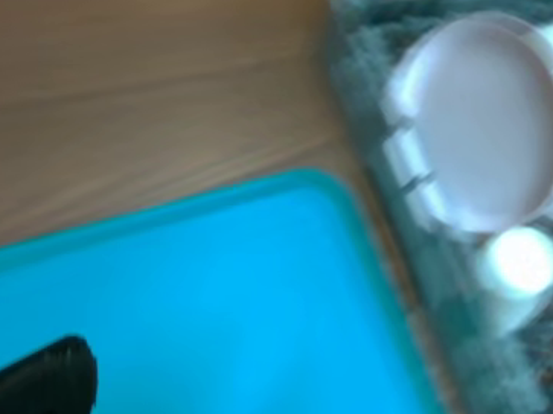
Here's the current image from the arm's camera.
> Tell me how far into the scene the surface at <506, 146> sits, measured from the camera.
41.4 centimetres
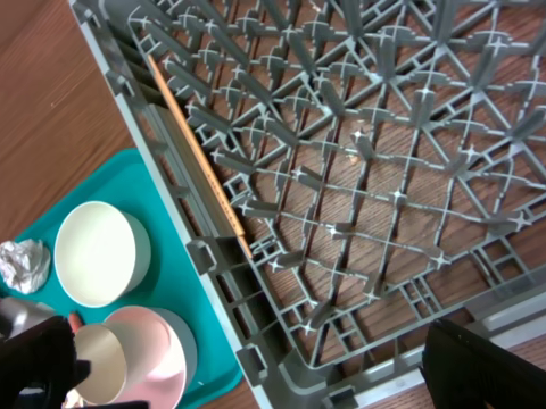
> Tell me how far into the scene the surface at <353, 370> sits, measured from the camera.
34.4 centimetres
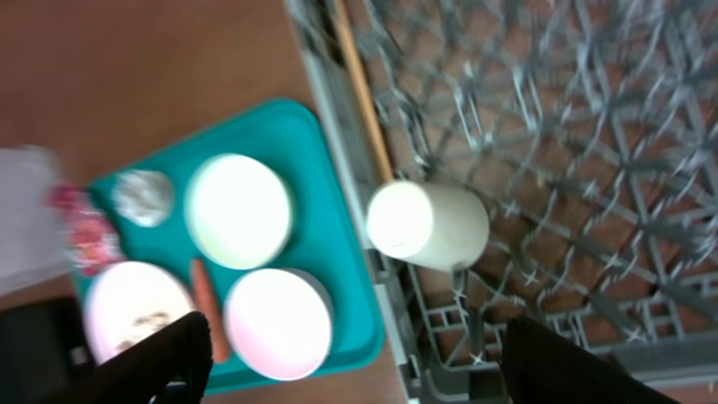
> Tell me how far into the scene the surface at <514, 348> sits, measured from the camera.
8.9 centimetres
